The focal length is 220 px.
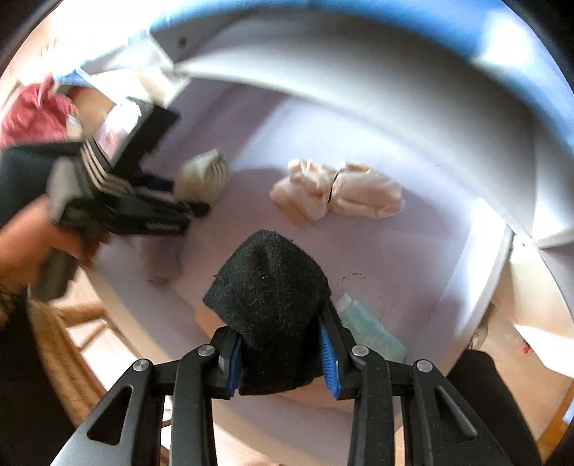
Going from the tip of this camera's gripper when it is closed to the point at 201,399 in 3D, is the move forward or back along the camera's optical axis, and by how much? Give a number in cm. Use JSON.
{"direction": "back", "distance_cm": 7.6}

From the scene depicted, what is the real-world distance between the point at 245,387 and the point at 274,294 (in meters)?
0.052

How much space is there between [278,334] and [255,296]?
20 millimetres

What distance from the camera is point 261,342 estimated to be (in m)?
0.092

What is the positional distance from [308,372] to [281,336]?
1.16 inches

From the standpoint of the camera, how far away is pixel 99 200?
12.2cm

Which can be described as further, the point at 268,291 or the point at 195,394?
the point at 268,291

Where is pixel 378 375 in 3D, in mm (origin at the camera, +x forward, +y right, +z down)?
(63, 33, 44)

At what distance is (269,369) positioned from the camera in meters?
0.093

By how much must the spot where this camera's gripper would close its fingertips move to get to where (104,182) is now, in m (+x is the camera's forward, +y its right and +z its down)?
(-0.005, -0.141, -0.088)

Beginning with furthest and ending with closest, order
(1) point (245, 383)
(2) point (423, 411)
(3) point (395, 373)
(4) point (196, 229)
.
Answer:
(4) point (196, 229)
(1) point (245, 383)
(3) point (395, 373)
(2) point (423, 411)

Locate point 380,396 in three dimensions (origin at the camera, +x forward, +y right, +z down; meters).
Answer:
(0.053, 0.030, 0.046)

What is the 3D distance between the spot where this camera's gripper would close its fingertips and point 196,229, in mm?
171

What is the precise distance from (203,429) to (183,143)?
1.147 feet

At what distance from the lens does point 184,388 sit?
56 mm

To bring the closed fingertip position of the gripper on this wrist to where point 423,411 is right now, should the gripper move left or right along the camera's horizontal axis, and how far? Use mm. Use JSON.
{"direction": "right", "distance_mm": 43}

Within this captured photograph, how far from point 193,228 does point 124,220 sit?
0.107 meters

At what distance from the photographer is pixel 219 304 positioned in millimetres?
97

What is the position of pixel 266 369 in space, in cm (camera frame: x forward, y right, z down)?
(9.3, -0.8, 5.6)

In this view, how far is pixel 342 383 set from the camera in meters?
0.064

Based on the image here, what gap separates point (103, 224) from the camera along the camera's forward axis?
133 mm

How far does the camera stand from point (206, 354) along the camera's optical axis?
0.075 metres

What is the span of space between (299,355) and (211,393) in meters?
0.047

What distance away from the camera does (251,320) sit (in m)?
0.093

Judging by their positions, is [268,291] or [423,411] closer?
[423,411]

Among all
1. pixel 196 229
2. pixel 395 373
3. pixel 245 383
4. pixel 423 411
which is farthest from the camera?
pixel 196 229
